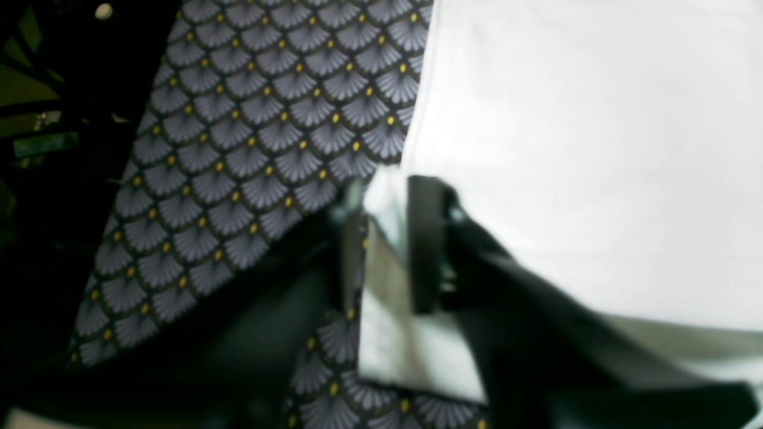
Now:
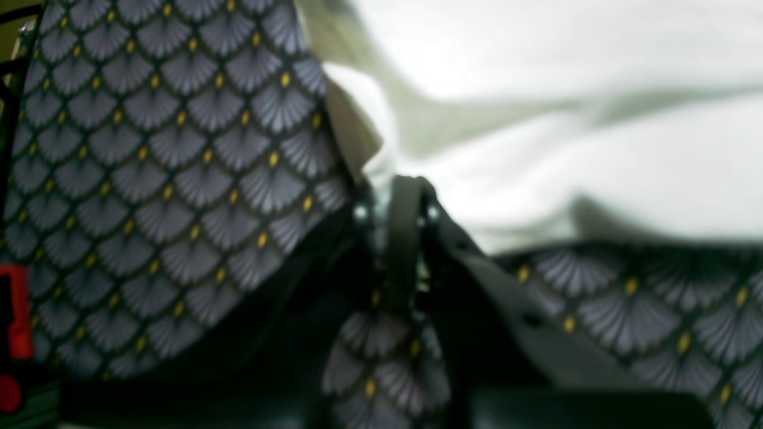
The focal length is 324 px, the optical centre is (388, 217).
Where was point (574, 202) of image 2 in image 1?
out of view
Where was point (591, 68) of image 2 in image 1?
out of view
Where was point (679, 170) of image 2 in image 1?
out of view
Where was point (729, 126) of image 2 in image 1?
out of view
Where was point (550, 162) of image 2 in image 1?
out of view
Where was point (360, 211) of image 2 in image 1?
on the gripper
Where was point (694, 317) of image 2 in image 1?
out of view
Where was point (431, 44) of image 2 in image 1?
out of view
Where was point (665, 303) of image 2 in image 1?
out of view
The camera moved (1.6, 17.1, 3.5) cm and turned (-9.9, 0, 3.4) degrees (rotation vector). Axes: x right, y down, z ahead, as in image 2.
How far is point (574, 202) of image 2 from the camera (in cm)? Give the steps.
Match in image 1: out of view, so can't triangulate
Depth by eye ≈ 11.9 cm
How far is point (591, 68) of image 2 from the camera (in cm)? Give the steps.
Match in image 1: out of view, so can't triangulate
Depth by eye ≈ 12.2 cm
